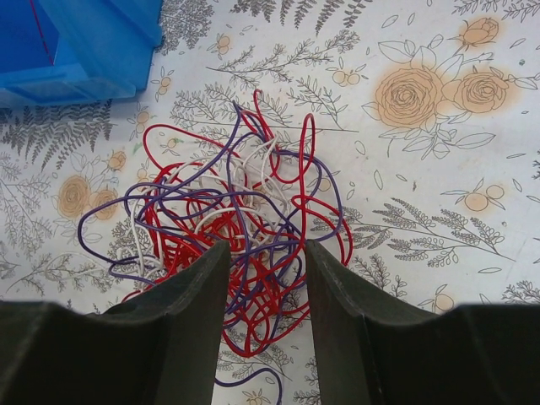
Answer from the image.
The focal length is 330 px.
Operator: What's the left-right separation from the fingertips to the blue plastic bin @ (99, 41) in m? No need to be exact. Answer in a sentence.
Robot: The lateral shift required before the jaws line up with the blue plastic bin is 0.12 metres left.
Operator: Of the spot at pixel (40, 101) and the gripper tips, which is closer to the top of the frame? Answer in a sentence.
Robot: The spot at pixel (40, 101) is closer to the top edge than the gripper tips.
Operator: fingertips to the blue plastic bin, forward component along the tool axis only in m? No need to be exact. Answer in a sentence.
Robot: The fingertips would draw level with the blue plastic bin after a forward move of 0.16 metres.
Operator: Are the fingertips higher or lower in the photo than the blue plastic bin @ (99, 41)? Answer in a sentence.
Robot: In the photo, the fingertips appear lower than the blue plastic bin @ (99, 41).
